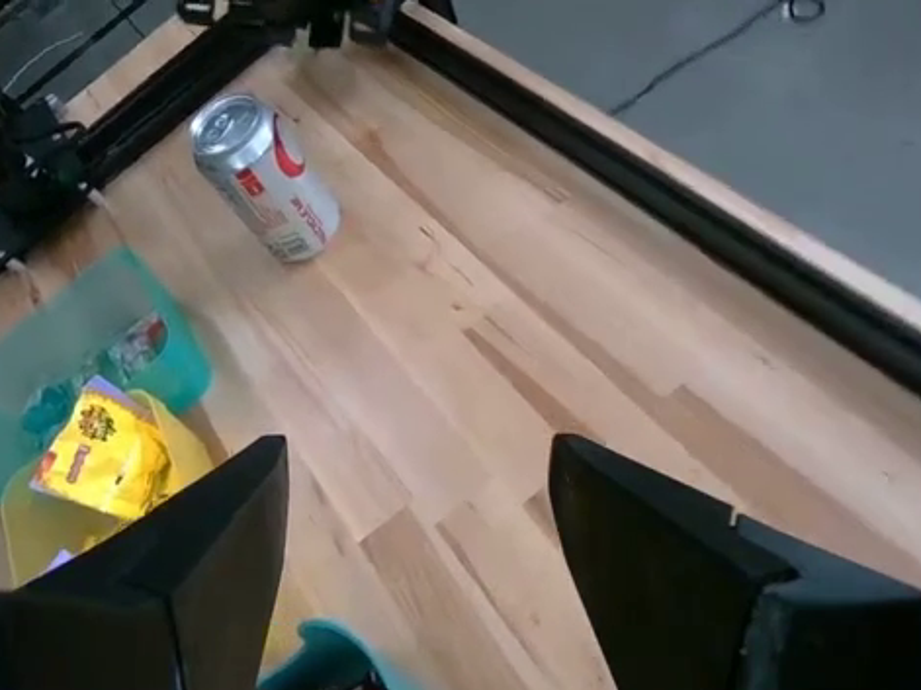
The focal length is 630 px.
Width across the silver can, please. I need it in metres. Tell me briefly. Around 0.062 m, I'd say.
Could you estimate how far the silver can is from the camera, in metres? Tell me briefly. The depth is 0.405 m.
What is the direct line distance between the yellow bin at x=49, y=524 and the silver can at x=245, y=145, in metres? Tell me briefly. The distance is about 0.287 m.
How long would the silver can be if I held it up to a ruler, in metres? Tell me briefly. I'd put the silver can at 0.128 m.
Farther one, the teal bin at x=110, y=331 or the black frame rail at x=914, y=360? Tell me briefly. The teal bin is further.
